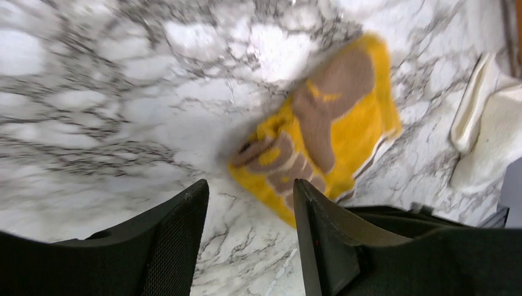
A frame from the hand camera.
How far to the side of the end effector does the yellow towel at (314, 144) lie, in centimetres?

right 4.9

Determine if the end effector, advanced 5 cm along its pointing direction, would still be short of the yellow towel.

Yes.

